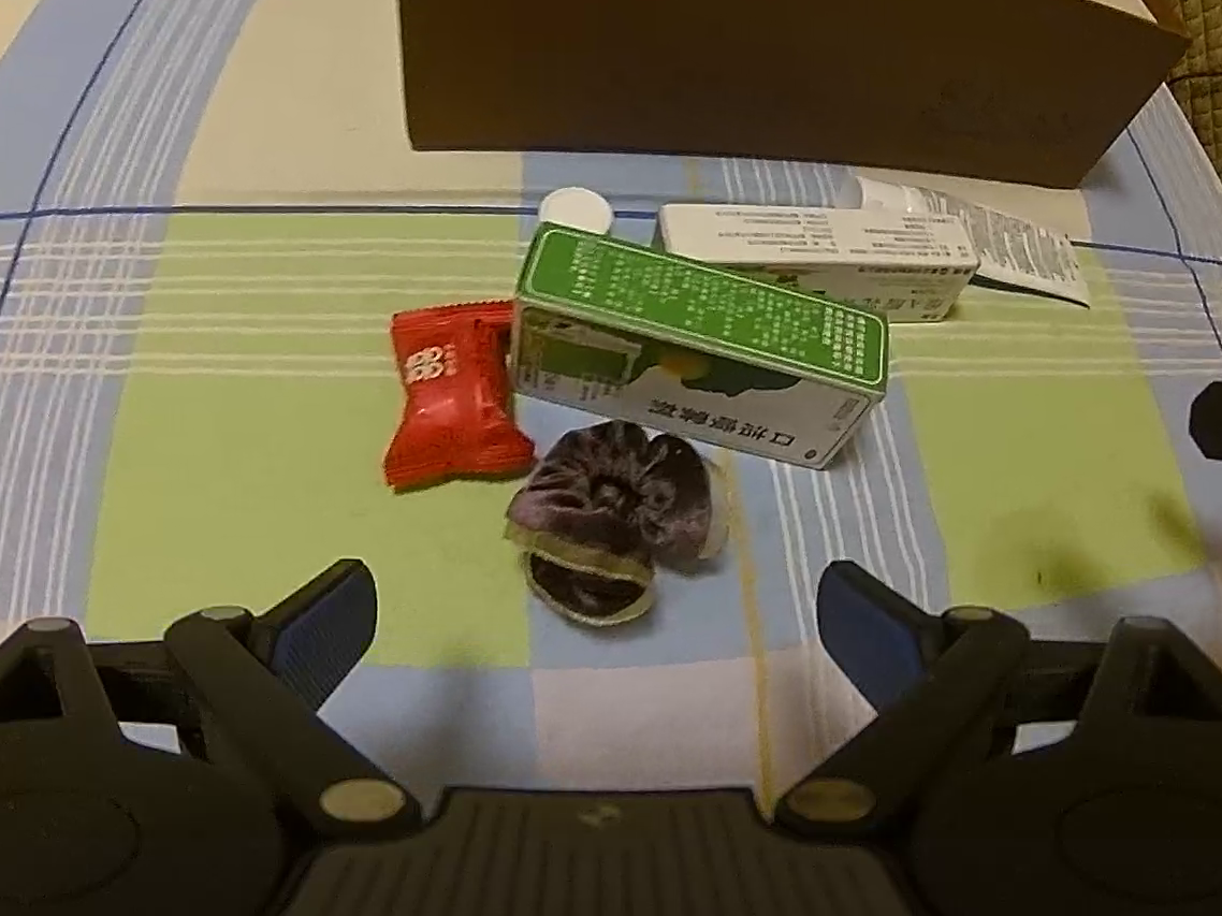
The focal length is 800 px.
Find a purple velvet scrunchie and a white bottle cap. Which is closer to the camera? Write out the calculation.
Purple velvet scrunchie: at (614, 513), depth ≈ 22.2 cm
White bottle cap: at (577, 209), depth ≈ 26.3 cm
Comparison: 22.2 < 26.3
Closer to the camera: purple velvet scrunchie
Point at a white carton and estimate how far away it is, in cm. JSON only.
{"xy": [818, 261], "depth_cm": 27.6}
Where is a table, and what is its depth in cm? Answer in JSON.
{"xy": [83, 363], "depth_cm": 25.7}
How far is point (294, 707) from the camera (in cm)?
7.4
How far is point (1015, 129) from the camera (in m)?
0.327
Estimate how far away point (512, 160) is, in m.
0.325
